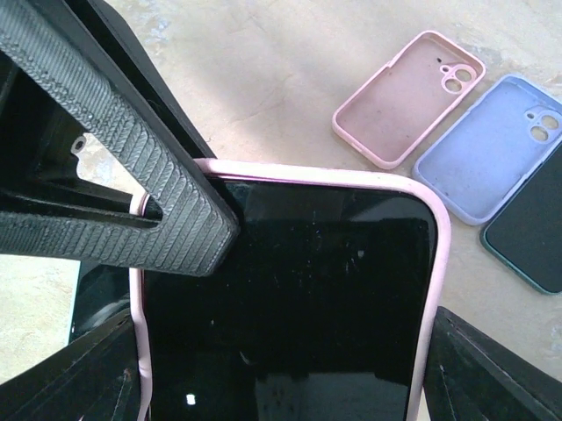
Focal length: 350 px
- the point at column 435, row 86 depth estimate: 334 millimeters
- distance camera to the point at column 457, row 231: 289 millimeters
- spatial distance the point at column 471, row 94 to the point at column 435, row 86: 35 millimeters
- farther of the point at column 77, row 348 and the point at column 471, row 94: the point at column 471, row 94
